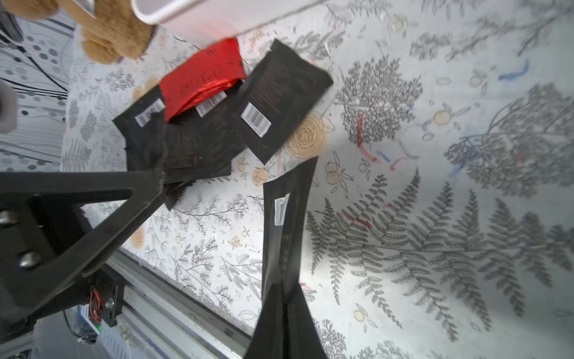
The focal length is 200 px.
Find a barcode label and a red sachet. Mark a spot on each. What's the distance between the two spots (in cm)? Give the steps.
Barcode label: pixel (252, 116), depth ≈ 19.4 cm
Red sachet: pixel (212, 70), depth ≈ 20.6 cm
Difference across the image ≈ 6.4 cm
Depth difference = 20.6 - 19.4 = 1.2 cm
Distance = √(difference across the image² + depth difference²) = √(6.4² + 1.2²) = 6.5 cm
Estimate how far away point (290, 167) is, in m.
0.185
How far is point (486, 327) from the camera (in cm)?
11.9
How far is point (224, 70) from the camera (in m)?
0.204
